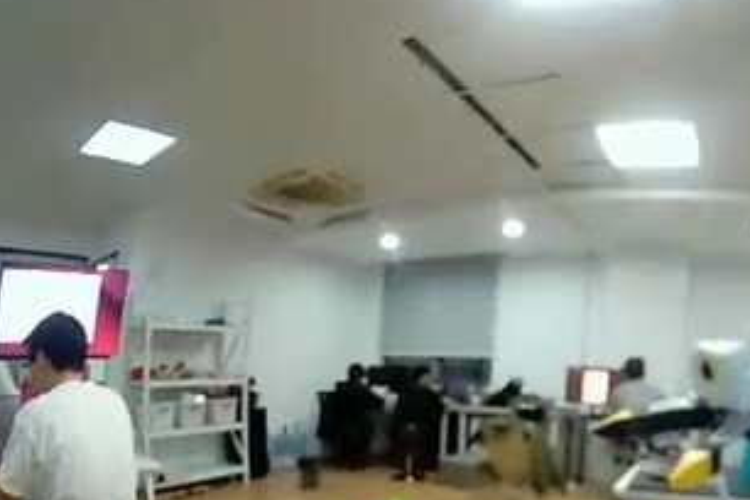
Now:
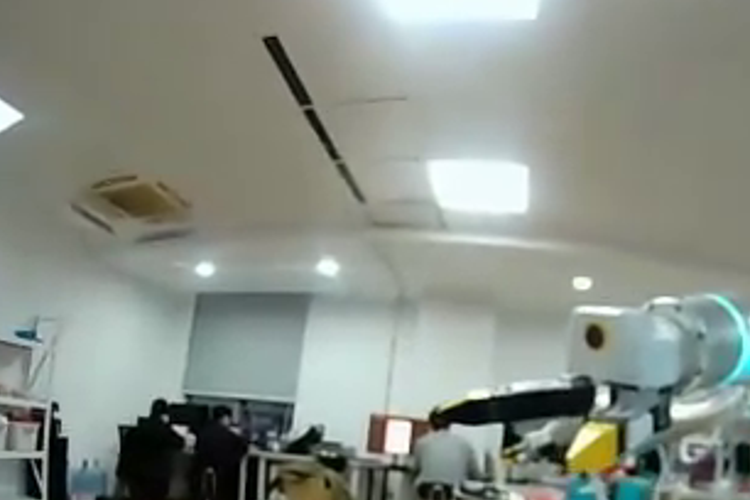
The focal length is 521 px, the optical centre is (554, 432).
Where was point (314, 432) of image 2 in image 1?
[513, 385]
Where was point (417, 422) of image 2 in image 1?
[614, 372]
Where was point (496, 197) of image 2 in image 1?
[668, 154]
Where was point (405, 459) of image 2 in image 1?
[602, 408]
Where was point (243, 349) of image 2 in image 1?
[438, 309]
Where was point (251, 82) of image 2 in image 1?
[401, 78]
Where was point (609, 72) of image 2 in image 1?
[748, 30]
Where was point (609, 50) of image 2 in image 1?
[743, 10]
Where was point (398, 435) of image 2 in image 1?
[595, 384]
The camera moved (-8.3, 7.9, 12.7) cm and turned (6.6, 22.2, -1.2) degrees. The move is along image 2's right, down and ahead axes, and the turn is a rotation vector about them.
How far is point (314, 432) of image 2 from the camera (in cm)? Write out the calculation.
In image 1: (513, 385)
Lens distortion: too large to triangulate
Depth by eye ≈ 464.6 cm
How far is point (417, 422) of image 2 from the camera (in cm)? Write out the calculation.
In image 1: (614, 372)
Lens distortion: small
Without the rotation = (614, 372) rotated by (-6.6, -22.2, 1.2) degrees = (409, 431)
Disparity in y = 431 − 422 = 9 px, too small to triangulate
Depth by eye ≈ 473.4 cm
